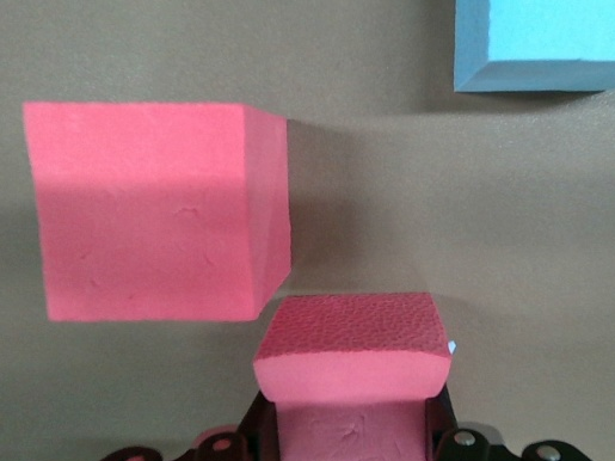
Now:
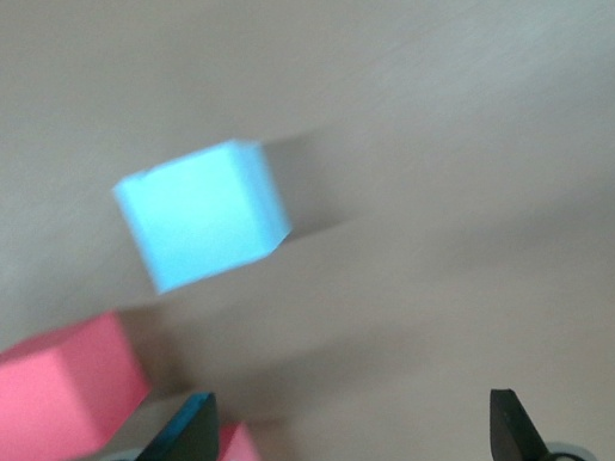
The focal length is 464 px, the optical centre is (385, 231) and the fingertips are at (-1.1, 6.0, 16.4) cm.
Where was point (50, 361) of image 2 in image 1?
[241, 114]
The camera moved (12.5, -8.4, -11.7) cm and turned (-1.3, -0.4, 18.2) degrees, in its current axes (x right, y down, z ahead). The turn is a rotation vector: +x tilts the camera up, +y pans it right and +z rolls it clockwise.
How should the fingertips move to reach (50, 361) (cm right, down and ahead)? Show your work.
In image 1: (241, 114)
Lens distortion: small
Corrected for the turn = (241, 114) rotated by (1.3, 0.4, -18.2) degrees = (213, 154)
Disparity in y = 154 - 361 = -207 px
Pixels from centre = 154 - 231 = -77 px
Depth = (focal length · move down - pixels from centre · move ahead) / disparity = (464 · (-8.4) - (-77) · (-11.7)) / (-207) = (-3897.6 - 900.9) / (-207) = -4798.5 / (-207) = 23.2 cm
Right of the camera ≈ -17.0 cm
Down from the camera ≈ 6.6 cm
From the fingertips = (right, down, depth) - fingertips = (-17.0, 6.6, 23.2) - (-1.1, 6.0, 16.4) = (-15.9, 0.6, 6.8) cm
Between the fingers? no
